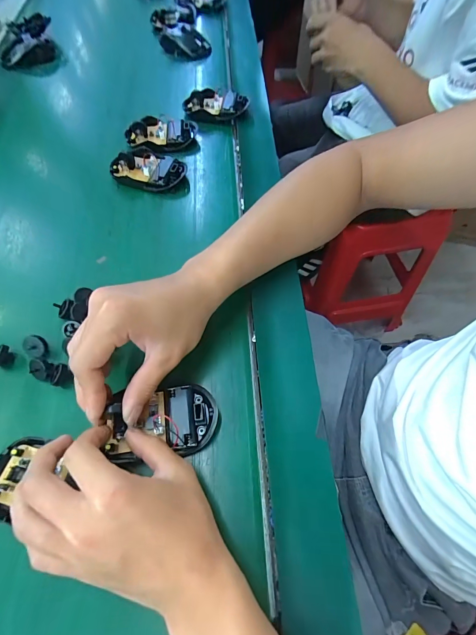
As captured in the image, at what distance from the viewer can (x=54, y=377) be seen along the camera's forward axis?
0.270 m

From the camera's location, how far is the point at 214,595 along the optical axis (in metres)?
0.157

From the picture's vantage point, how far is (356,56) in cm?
58.3

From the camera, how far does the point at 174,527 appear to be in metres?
0.170

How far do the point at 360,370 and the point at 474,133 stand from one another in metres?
0.293

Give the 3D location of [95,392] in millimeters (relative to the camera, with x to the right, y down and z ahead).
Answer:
(-99, 54, 216)

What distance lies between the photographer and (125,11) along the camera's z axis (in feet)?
2.625

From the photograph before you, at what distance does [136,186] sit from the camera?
1.347 feet

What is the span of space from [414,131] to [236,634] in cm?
38.6

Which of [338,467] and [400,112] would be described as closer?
[338,467]

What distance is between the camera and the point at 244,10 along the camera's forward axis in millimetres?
710

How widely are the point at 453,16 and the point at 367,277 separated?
0.941m

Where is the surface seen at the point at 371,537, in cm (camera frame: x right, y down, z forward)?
(15.4, 25.8, 33.6)

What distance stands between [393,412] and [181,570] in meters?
0.278

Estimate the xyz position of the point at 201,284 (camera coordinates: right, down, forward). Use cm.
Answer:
(-2.8, -2.3, 24.9)

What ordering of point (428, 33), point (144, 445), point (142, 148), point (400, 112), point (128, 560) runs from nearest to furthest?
point (128, 560) < point (144, 445) < point (142, 148) < point (428, 33) < point (400, 112)

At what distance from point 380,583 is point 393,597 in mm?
19

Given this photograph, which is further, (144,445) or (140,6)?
(140,6)

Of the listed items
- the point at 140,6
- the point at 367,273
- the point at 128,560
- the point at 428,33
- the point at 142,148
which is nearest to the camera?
the point at 128,560

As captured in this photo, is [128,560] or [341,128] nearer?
[128,560]

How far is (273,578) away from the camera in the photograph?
0.201m

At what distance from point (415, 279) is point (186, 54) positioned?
824mm

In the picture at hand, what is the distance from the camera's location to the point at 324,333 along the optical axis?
49.2 centimetres
